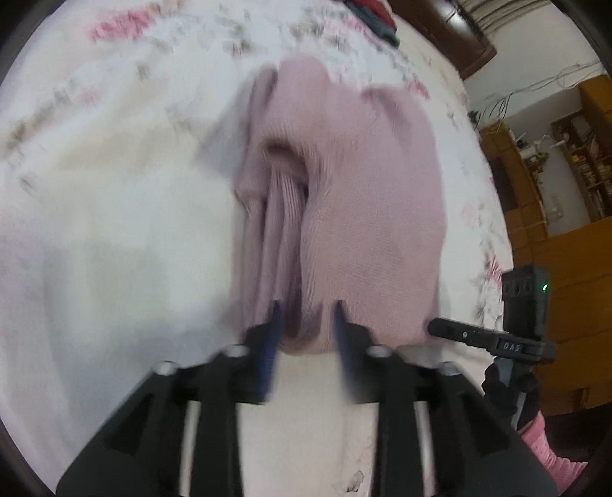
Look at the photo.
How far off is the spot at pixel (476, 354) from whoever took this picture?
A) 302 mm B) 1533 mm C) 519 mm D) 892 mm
A)

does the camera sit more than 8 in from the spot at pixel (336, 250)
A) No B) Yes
A)

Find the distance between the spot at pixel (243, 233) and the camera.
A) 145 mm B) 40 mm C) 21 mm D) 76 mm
A)

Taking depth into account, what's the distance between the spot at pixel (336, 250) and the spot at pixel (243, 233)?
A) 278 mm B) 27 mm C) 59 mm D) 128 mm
C)

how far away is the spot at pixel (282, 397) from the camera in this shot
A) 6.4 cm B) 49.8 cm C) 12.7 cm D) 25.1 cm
C)

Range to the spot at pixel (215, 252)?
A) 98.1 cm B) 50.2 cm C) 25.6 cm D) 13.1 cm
D)

